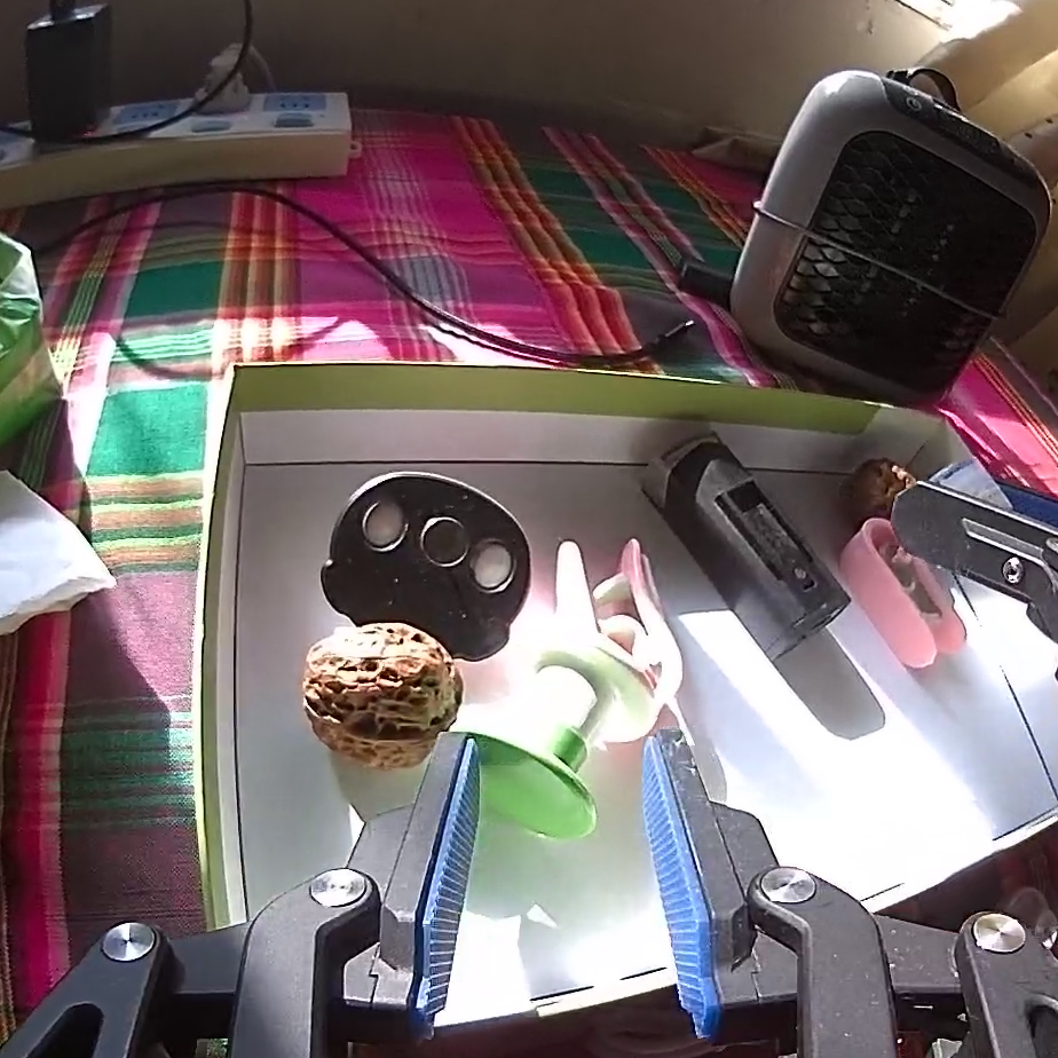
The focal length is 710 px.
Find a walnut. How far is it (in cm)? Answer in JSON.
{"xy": [383, 695], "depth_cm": 12.4}
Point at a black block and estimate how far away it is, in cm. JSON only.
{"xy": [749, 550], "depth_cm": 18.3}
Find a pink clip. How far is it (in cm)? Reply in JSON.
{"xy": [903, 590], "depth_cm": 19.3}
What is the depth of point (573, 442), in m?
0.201
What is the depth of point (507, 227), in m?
0.301
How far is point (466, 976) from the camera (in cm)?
12.1
